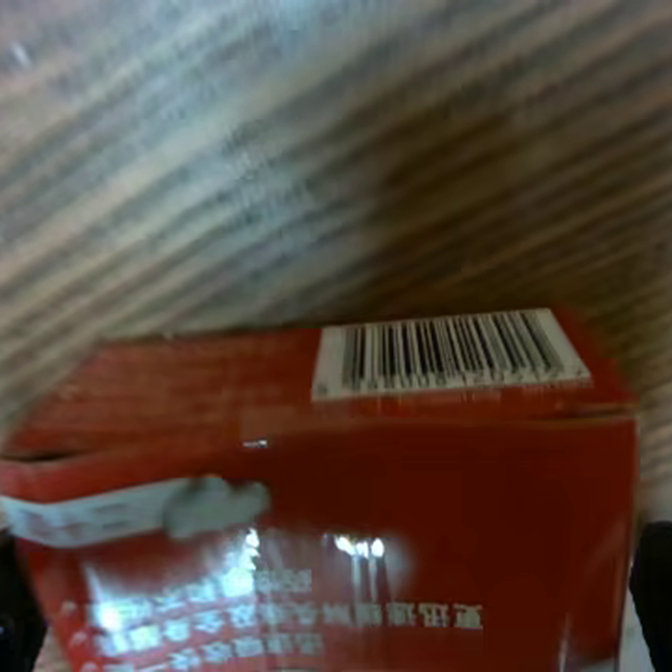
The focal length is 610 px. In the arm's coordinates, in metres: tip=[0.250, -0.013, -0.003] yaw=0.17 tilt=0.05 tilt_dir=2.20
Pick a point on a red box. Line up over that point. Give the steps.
Red box: pixel (301, 497)
Going straight down, the gripper lands at: (334, 555)
Gap right in the picture ≈ -0.003 m
Gap up in the picture ≈ 0.027 m
Picture right, in the arm's axes = (cos(yaw), sin(yaw)) = (cos(0.17), sin(0.17)) = (0.986, 0.169)
Picture up, in the arm's axes = (-sin(yaw), cos(yaw)) = (-0.169, 0.986)
Move = gap right × picture right + gap up × picture up = -0.003 × (0.986, 0.169) + 0.027 × (-0.169, 0.986) = (-0.008, 0.026) m
New position = tip + move = (0.250, -0.013) + (-0.008, 0.026) = (0.242, 0.013) m
Length of the move = √((-0.008)² + 0.026²) = 0.027 m
Lined up before the move (within 0.02 m)? 0.027 ≥ 0.02, so no
